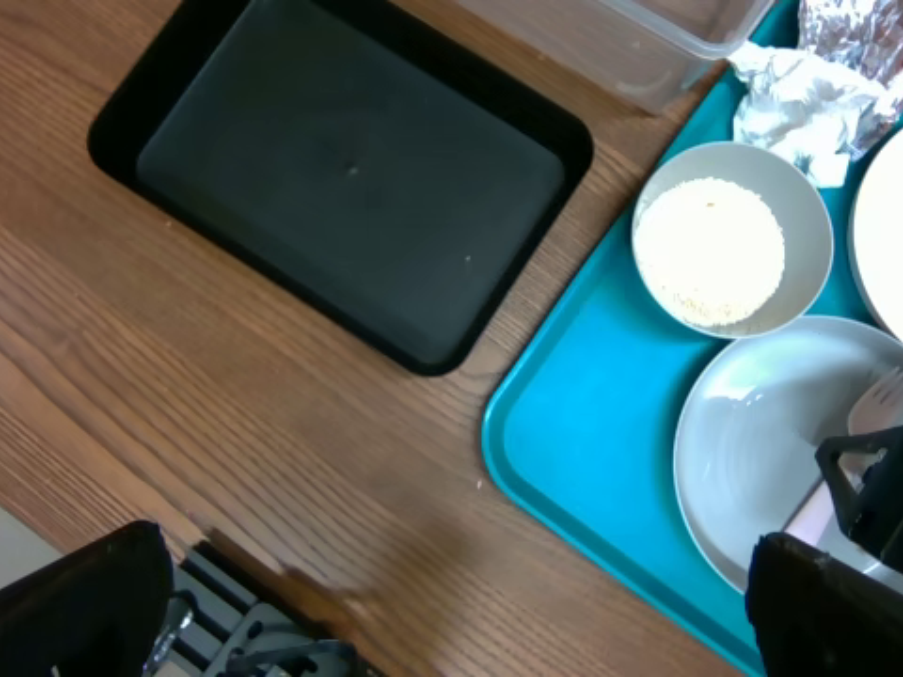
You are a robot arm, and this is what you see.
- Across the image, toward the foil wrapper seen at column 828, row 87, which way does the black tray seen at column 322, row 134 need to go? Left or right?
- right
- From the camera's view, to reach the bowl seen at column 736, row 162, which way must the black tray seen at column 322, row 134 travel horizontally?
- right
